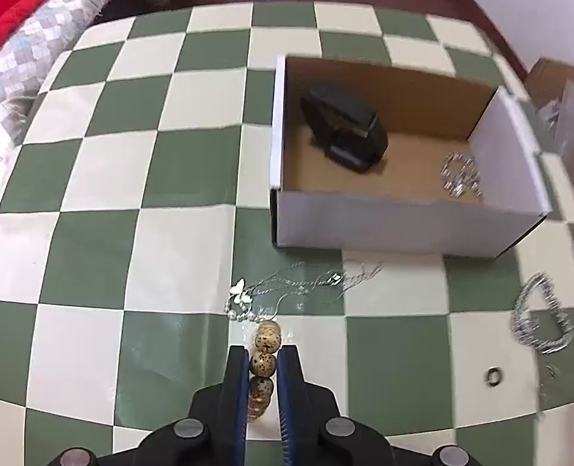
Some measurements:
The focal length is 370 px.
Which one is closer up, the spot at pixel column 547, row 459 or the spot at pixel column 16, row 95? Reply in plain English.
The spot at pixel column 547, row 459 is in front.

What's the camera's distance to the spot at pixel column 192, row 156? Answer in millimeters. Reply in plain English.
Close to 289 mm.

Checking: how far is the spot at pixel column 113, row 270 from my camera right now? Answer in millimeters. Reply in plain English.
Estimated at 244 mm.

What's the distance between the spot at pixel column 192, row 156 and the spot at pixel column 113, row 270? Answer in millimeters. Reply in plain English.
About 111 mm apart.

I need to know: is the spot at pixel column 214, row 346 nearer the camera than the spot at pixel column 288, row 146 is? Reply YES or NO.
YES

